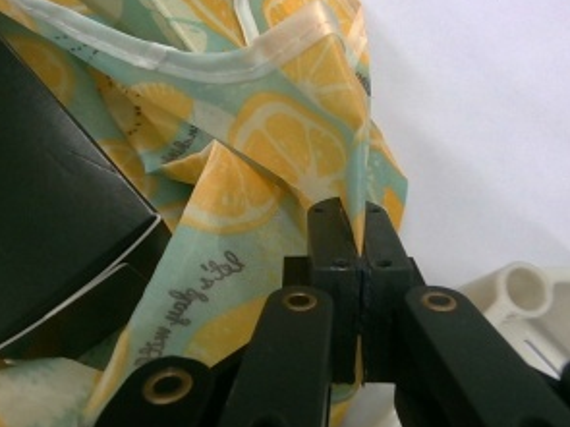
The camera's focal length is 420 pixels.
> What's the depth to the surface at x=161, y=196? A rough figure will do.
approximately 15 centimeters
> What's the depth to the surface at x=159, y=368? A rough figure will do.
approximately 6 centimeters
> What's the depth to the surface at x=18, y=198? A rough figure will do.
approximately 10 centimeters
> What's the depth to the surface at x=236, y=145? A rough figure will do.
approximately 12 centimeters
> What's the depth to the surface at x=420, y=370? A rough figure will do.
approximately 6 centimeters
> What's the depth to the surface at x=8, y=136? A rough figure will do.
approximately 11 centimeters
